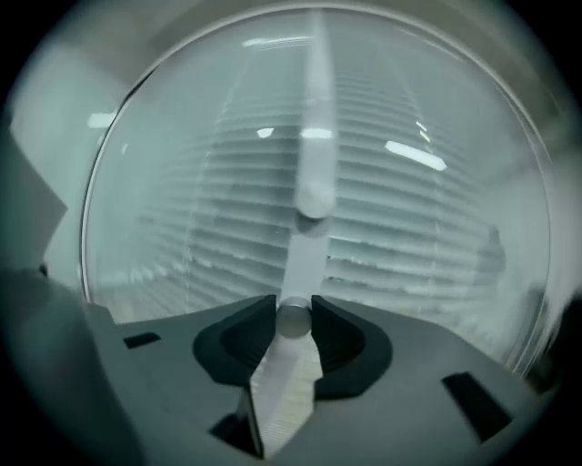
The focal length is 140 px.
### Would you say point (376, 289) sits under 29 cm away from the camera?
Yep

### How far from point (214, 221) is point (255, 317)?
140 mm

